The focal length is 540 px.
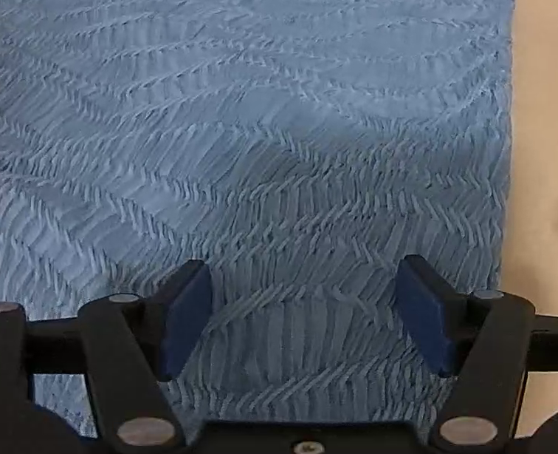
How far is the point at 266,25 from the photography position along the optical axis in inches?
9.29

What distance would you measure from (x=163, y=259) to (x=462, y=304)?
105 mm

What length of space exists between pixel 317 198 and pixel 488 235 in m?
0.058

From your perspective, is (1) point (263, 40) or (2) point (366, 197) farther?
(1) point (263, 40)

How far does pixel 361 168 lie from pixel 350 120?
0.023 meters

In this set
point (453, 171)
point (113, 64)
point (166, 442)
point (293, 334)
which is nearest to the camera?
point (166, 442)

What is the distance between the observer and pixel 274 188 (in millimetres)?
185

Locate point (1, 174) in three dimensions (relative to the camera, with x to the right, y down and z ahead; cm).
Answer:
(-10.9, -1.7, 19.6)

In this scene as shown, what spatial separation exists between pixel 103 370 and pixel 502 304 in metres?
0.065

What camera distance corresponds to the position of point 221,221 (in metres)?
0.180

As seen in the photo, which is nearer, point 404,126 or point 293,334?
point 293,334

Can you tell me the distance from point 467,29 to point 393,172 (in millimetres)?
91

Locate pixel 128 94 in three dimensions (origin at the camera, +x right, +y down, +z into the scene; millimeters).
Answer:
(-63, -53, 216)

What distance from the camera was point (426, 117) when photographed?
0.649ft

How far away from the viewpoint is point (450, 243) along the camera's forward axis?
0.551 ft

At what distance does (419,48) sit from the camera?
0.720 feet

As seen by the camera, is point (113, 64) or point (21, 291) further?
point (113, 64)

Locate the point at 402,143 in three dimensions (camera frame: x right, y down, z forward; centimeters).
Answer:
(4.4, -3.0, 19.2)

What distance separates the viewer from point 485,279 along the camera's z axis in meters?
0.160

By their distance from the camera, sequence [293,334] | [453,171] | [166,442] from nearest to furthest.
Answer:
1. [166,442]
2. [293,334]
3. [453,171]

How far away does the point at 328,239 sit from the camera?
0.568ft

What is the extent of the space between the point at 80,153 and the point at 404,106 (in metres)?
0.126

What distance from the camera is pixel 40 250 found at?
0.177 meters
